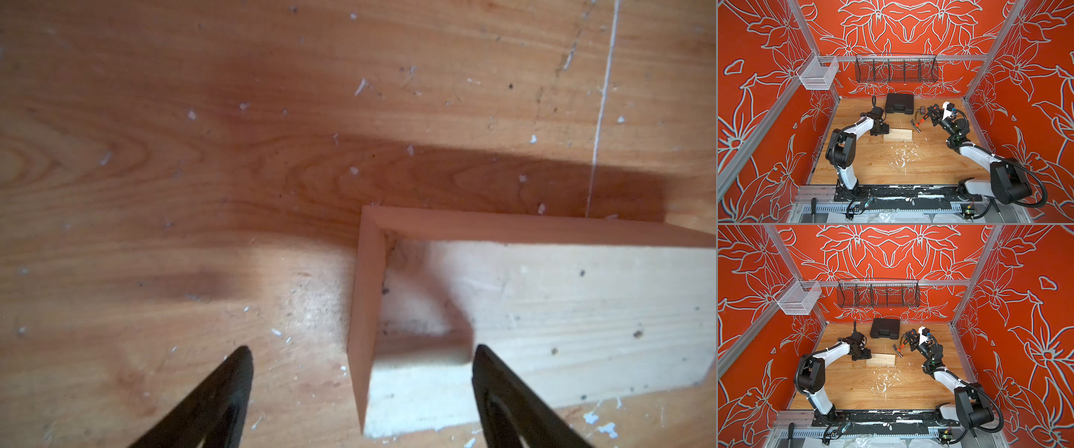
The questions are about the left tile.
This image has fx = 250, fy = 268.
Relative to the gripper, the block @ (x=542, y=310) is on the right.
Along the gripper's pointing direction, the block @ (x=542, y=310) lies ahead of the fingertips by 1.2 cm.
